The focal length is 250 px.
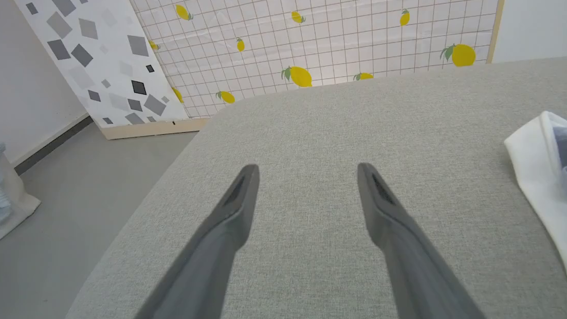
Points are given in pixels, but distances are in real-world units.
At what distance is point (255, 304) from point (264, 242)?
52mm

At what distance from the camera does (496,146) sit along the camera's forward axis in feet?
0.779

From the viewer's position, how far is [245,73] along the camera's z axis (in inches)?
40.00

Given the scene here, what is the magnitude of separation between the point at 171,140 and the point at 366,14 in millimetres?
1017

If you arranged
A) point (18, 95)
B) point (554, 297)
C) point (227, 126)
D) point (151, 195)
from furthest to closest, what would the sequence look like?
point (18, 95)
point (227, 126)
point (151, 195)
point (554, 297)

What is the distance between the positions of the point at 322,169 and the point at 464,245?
14.9cm

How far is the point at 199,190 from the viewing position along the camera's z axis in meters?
0.323

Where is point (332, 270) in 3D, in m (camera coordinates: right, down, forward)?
(0.039, 0.089, 0.200)

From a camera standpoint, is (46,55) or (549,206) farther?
(46,55)

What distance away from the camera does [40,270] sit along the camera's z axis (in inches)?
32.10

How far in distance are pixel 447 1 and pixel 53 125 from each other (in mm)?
2066

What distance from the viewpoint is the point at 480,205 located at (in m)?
0.200

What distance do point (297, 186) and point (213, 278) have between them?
0.686 ft

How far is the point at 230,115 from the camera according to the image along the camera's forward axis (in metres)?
0.484

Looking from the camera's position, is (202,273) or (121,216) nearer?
(202,273)

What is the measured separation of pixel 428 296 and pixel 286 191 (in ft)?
0.728

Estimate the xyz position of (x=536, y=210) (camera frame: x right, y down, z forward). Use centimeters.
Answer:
(20.2, 4.1, 18.2)

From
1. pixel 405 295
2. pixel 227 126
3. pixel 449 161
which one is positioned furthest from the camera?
pixel 227 126

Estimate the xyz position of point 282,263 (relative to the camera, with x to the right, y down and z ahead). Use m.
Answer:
(-0.001, 0.089, 0.216)

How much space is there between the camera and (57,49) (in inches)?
42.10

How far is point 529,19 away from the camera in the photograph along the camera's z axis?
844mm

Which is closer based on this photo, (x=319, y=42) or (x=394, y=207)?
(x=394, y=207)

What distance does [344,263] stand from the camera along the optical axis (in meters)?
0.201
